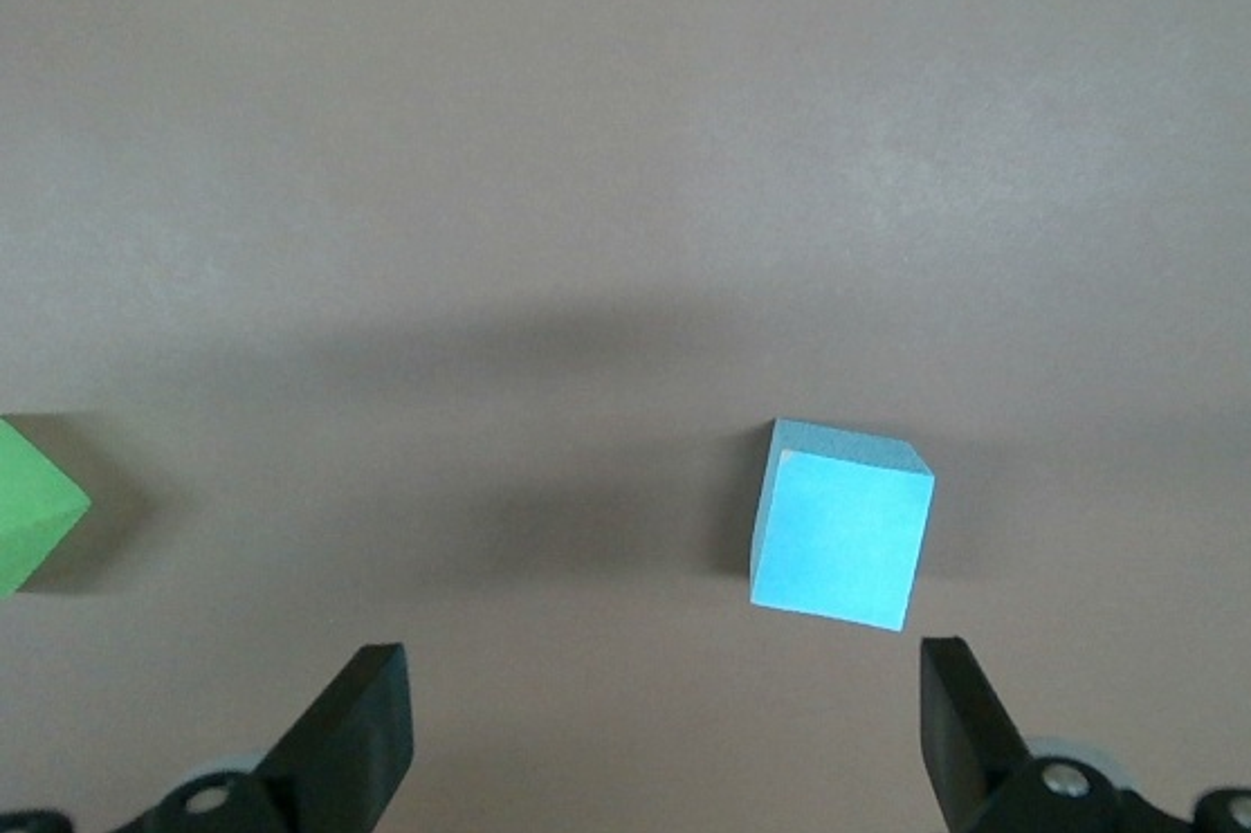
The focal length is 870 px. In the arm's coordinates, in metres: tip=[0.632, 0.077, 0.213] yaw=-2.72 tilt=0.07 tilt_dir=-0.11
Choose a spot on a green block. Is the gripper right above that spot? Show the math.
Green block: at (37, 499)
Spot straight below the gripper: (724, 433)
Gap right in the image ≈ -0.298 m
Gap up in the image ≈ -0.025 m
Image right, in the arm's axes = (cos(yaw), sin(yaw)) = (cos(-2.72), sin(-2.72)) = (-0.912, -0.409)
Image up, in the arm's axes = (-sin(yaw), cos(yaw)) = (0.409, -0.912)
Move = gap right · image right + gap up · image up = -0.298 · (-0.912, -0.409) + (-0.025) · (0.409, -0.912) = (0.262, 0.145) m
Target = tip + move = (0.632, 0.077) + (0.262, 0.145) = (0.894, 0.222) m
Length of the move = √(0.262² + 0.145²) = 0.299 m
Lined up (within 0.02 m)? 0.299 ≥ 0.02, so no
